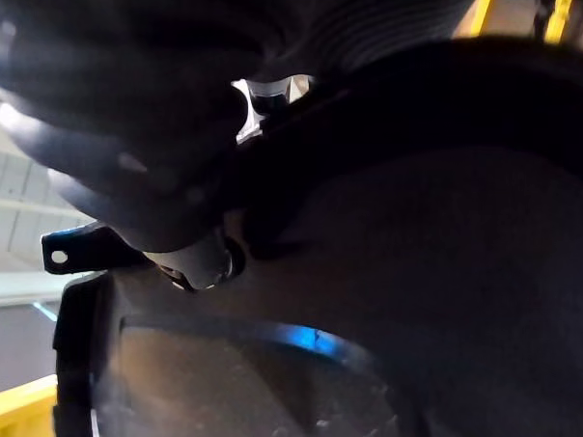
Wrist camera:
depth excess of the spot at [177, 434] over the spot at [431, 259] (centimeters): 5
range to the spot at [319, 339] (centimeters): 9
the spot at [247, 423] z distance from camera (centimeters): 10
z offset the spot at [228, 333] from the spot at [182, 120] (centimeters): 5
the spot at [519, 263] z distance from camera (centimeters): 7
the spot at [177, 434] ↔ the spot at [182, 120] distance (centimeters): 14
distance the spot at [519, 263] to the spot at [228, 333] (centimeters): 9
